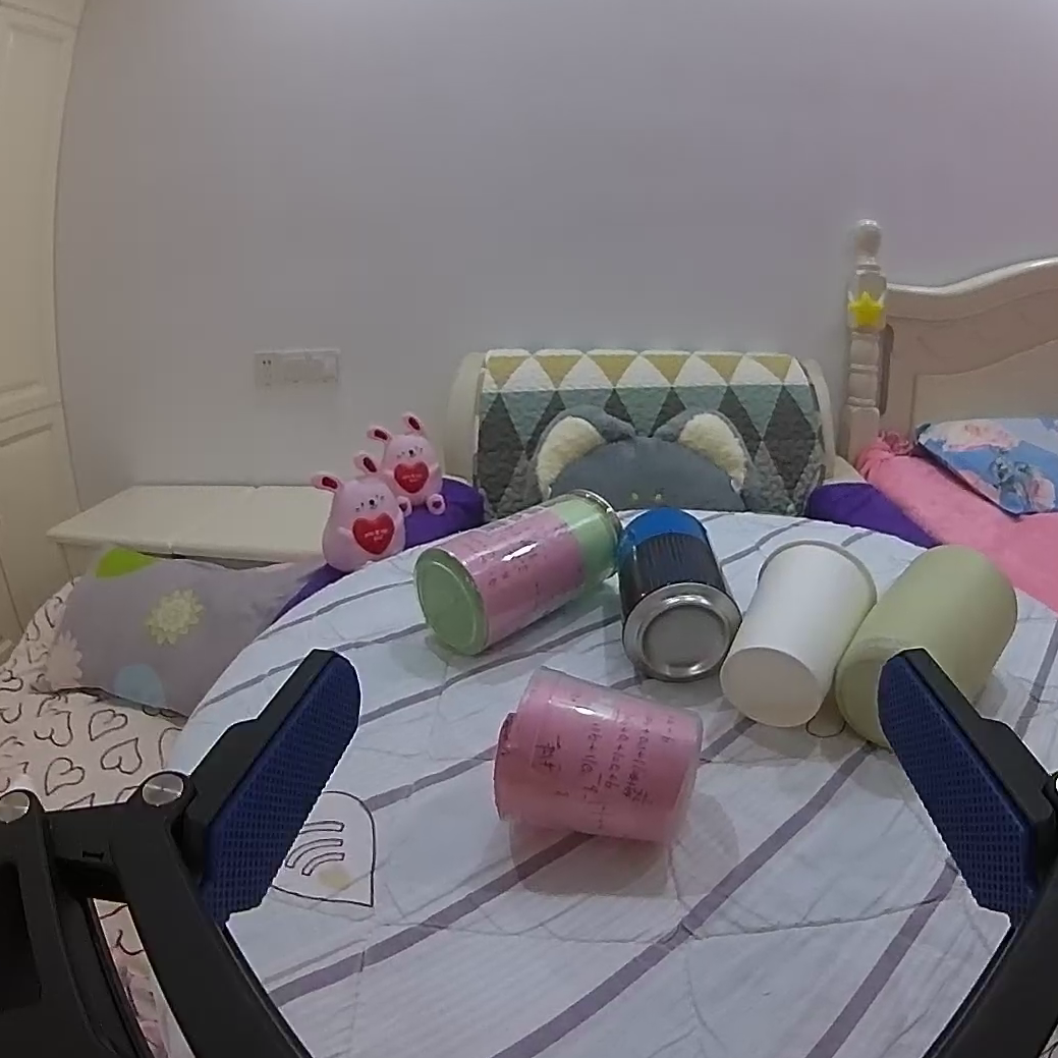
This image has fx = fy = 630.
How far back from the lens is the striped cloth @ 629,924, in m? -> 0.177 metres
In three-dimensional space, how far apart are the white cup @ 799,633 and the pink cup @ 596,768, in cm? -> 12.7 centimetres
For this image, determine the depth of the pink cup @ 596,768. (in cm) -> 20.2 centimetres
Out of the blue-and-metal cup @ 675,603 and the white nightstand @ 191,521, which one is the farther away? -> The white nightstand
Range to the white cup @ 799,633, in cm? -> 28.3 centimetres
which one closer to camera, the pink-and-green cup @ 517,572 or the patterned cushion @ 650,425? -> The pink-and-green cup
